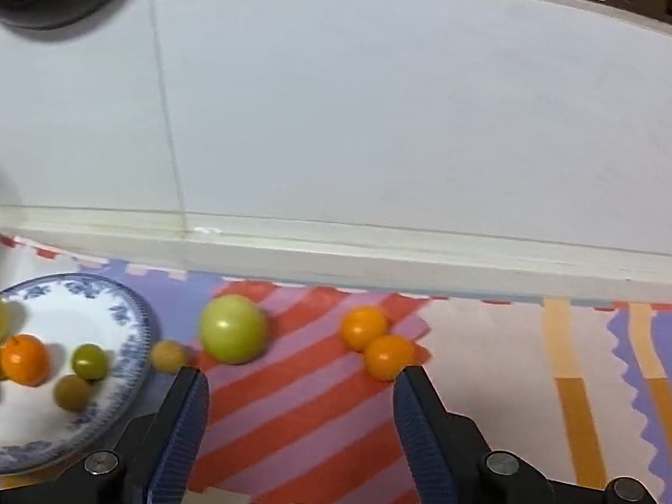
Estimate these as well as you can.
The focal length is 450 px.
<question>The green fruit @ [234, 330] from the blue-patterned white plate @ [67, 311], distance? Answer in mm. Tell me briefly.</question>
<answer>175 mm or so.</answer>
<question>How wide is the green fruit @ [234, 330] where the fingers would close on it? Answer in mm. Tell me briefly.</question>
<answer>Close to 48 mm.</answer>
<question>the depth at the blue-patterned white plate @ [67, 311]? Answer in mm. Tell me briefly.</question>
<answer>I'd estimate 365 mm.</answer>
